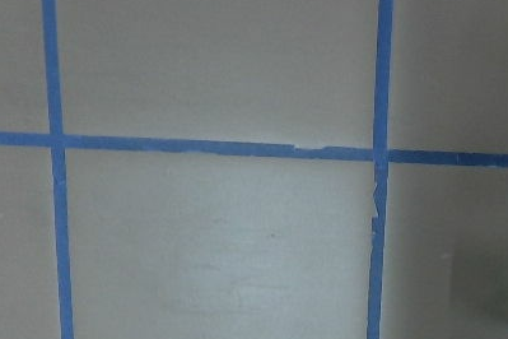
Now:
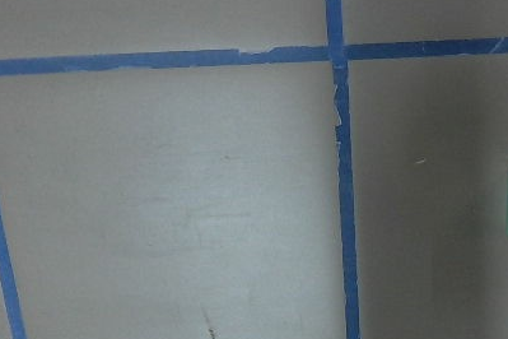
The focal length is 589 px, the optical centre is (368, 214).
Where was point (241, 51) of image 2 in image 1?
[296, 147]
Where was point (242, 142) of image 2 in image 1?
[288, 223]
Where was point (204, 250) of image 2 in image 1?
[243, 315]
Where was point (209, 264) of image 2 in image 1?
[246, 328]
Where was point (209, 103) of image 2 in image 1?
[263, 188]
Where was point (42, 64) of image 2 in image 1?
[124, 141]
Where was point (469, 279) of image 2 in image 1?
out of view
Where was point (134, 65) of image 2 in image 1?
[202, 150]
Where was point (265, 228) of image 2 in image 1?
[300, 301]
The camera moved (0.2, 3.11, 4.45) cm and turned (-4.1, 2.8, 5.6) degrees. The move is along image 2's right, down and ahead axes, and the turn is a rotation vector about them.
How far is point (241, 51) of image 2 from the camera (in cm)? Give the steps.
Match in image 1: (296, 147)
Lens distortion: small
With the camera's turn undone = (296, 147) rotated by (4.1, -2.8, -5.6) degrees = (257, 112)
Disparity in y = 112 − 51 = 61 px
Pixels from centre = 112 − 214 = -102 px
Depth = (focal length × move down − pixels from centre × move ahead) / disparity = (589 × 3.11 − (-102) × 4.45) / 61 = (1831.79 − (-453.9)) / 61 = 2285.69 / 61 = 37.5 cm
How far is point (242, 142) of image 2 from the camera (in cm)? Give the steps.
Match in image 1: (288, 223)
Lens distortion: small
With the camera's turn undone = (288, 223) rotated by (4.1, -2.8, -5.6) degrees = (258, 190)
Disparity in y = 190 − 142 = 48 px
Pixels from centre = 190 − 214 = -24 px
Depth = (focal length × move down − pixels from centre × move ahead) / disparity = (589 × 3.11 − (-24) × 4.45) / 48 = (1831.79 − (-106.8)) / 48 = 1938.59 / 48 = 40.4 cm
